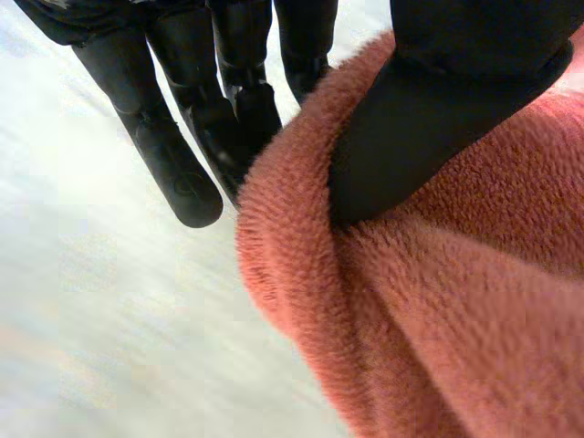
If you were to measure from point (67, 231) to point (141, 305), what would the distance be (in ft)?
0.430

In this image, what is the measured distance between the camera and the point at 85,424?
0.428m

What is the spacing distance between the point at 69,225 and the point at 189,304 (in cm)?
17.8

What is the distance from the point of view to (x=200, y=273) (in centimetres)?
46.3

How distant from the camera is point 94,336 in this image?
0.441 meters

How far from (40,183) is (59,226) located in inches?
2.35

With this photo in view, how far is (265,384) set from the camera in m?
0.462

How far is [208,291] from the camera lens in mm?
463

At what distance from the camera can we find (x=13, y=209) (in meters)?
0.438

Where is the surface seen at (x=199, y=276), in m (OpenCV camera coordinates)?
(-0.121, 0.070, 0.463)

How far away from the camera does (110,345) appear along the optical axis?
443 mm

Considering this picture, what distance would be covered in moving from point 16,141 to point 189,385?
37.9cm

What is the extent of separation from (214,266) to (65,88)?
313mm

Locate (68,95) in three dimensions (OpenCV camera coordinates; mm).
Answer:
(-299, -169, 474)

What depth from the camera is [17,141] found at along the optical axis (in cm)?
45.0

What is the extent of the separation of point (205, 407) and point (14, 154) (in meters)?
0.400

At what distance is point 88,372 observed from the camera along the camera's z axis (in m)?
0.437

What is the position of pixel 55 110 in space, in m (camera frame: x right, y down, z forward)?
(-0.312, -0.146, 0.466)
